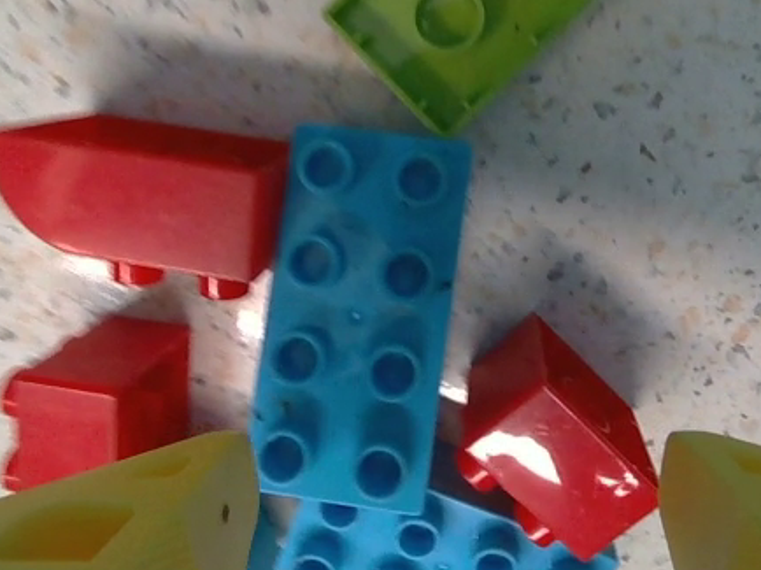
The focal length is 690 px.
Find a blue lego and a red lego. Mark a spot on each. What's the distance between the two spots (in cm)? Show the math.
Blue lego: at (360, 307), depth ~ 11.7 cm
Red lego: at (551, 435), depth ~ 11.6 cm
Gap across the image ~ 3.9 cm
Depth gap = 11.7 - 11.6 = 0.1 cm
Distance = sqrt(gap across the image**2 + depth gap**2) = sqrt(3.9**2 + 0.1**2) = 3.9 cm
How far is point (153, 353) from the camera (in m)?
0.14
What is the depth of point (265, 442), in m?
0.11
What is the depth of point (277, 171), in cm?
11.8
